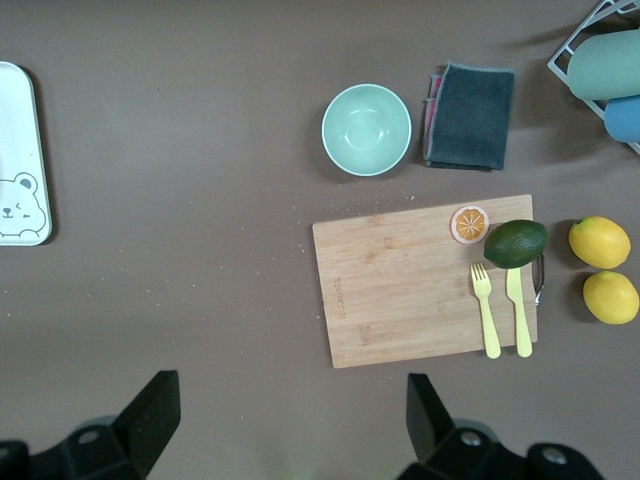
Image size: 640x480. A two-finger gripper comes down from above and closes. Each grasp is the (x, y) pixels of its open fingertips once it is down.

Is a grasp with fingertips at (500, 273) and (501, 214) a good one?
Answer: Yes

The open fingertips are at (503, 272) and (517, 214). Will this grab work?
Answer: Yes

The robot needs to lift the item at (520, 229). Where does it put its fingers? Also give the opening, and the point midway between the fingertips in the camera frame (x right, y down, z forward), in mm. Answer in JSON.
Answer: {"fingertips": [[497, 271], [526, 213]], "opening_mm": 90, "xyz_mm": [269, 2, 548]}

